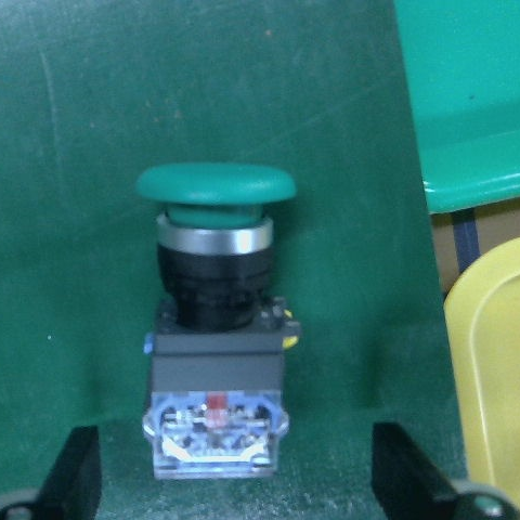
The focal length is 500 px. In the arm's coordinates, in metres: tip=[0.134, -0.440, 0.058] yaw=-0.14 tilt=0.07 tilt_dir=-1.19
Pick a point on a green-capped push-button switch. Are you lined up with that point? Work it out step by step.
Green-capped push-button switch: at (211, 195)
Going straight down, the gripper lands at: (233, 441)
Error right in the image ≈ -0.008 m
Error up in the image ≈ 0.080 m
Image right, in the arm's axes = (cos(yaw), sin(yaw)) = (cos(-0.14), sin(-0.14)) = (0.990, -0.140)
Image up, in the arm's axes = (-sin(yaw), cos(yaw)) = (0.140, 0.990)
Move = error right × image right + error up × image up = -0.008 × (0.990, -0.140) + 0.080 × (0.140, 0.990) = (0.003, 0.080) m
Goal = tip + move = (0.134, -0.440) + (0.003, 0.080) = (0.137, -0.360) m
Distance to move = √(0.003² + 0.080²) = 0.080 m
Lined up (within 0.02 m)? 0.080 ≥ 0.02, so no
